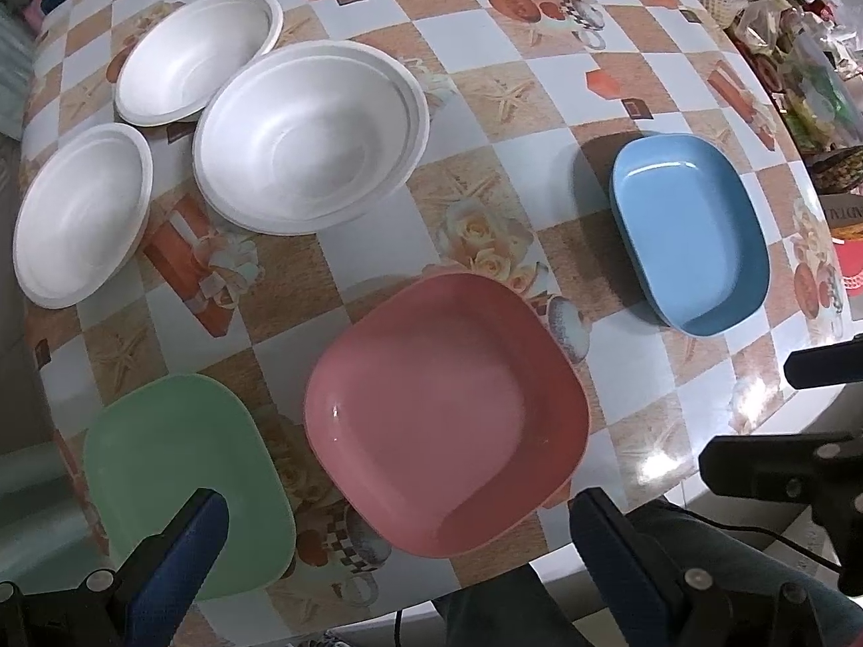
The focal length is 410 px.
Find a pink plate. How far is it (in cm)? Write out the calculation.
Location: (447, 413)
Endpoints: (342, 492), (552, 338)
Apparent span = √((552 - 342)² + (492 - 338)²) = 260 px
Physical span ≈ 15.3 cm
Depth = focal length × physical span / apparent span = 410 × 15.3 / 260 = 24.1 cm
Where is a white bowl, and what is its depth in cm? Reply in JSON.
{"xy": [317, 130], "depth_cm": 24.4}
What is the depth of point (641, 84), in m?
0.228
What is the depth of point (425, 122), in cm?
21.6
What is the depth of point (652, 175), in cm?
22.9
